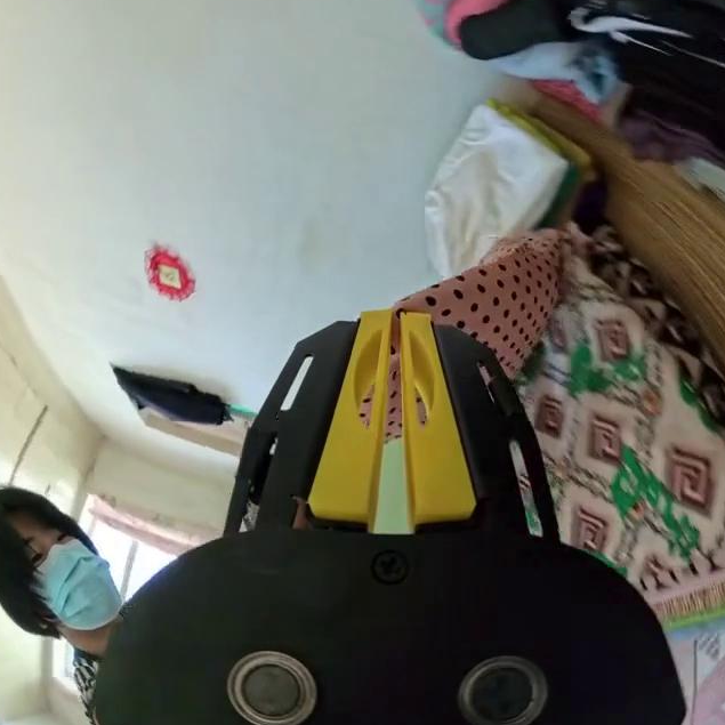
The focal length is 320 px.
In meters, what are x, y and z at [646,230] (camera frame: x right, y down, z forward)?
(0.314, -0.138, 0.243)

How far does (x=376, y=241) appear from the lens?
3.362 ft

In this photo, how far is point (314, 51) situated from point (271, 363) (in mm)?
1396

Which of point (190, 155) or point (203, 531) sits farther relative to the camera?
point (203, 531)

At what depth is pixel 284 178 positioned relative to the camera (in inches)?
33.51

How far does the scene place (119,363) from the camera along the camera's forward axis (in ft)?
6.188

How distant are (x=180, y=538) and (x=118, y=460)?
121.9cm

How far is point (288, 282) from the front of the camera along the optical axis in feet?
3.973

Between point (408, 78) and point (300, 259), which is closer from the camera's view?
point (408, 78)

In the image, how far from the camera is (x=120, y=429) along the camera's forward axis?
2.940m

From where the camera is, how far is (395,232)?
0.989 metres

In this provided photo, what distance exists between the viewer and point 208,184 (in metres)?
0.872

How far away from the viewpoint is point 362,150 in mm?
761

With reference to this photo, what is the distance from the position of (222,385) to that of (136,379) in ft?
2.441

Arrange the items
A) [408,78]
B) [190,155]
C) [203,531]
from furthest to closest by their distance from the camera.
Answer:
[203,531] → [190,155] → [408,78]

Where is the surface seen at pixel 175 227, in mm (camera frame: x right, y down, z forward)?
(-711, -476, 1015)

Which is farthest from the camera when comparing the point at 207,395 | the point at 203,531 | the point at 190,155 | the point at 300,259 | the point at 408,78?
the point at 203,531

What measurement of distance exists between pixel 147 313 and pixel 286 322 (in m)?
0.768

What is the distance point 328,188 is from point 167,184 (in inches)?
22.60

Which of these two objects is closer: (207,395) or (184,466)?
(207,395)

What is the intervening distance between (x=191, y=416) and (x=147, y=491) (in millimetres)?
2160

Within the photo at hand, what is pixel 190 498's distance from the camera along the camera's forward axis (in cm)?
327.3

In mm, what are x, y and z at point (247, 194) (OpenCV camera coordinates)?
(-383, -524, 902)
